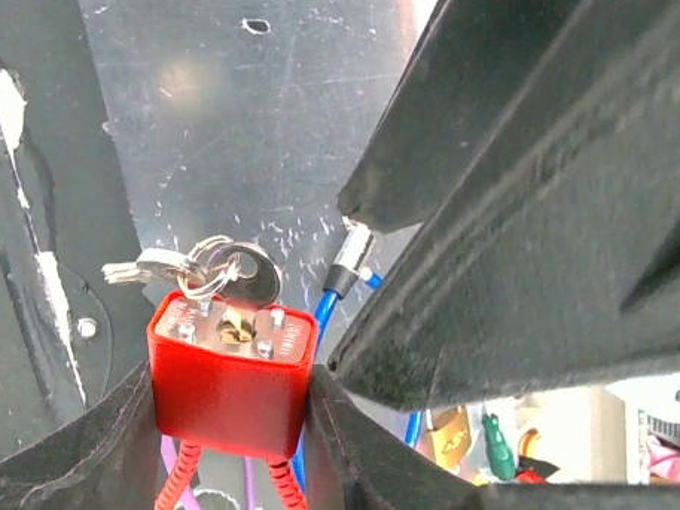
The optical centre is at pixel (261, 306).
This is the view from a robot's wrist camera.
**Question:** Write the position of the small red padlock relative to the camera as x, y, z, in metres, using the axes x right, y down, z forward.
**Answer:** (-0.006, 0.018, 0.118)

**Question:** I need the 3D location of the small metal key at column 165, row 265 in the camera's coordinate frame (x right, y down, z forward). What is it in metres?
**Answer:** (-0.019, -0.008, 0.117)

